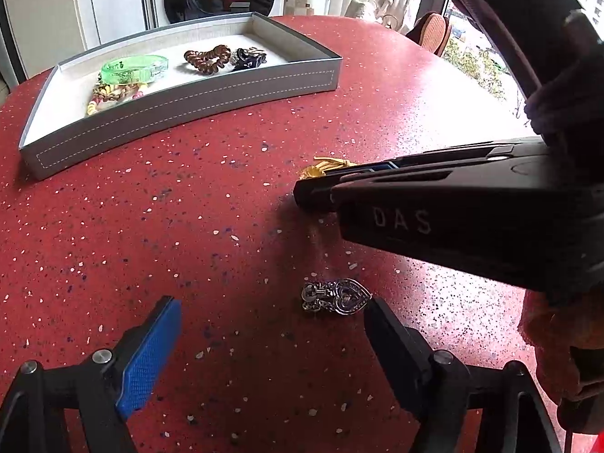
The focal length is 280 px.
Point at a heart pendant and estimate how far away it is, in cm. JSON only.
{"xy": [335, 297], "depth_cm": 13.0}
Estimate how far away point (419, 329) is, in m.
0.126
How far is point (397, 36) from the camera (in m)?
0.429
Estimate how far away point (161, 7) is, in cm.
85.2
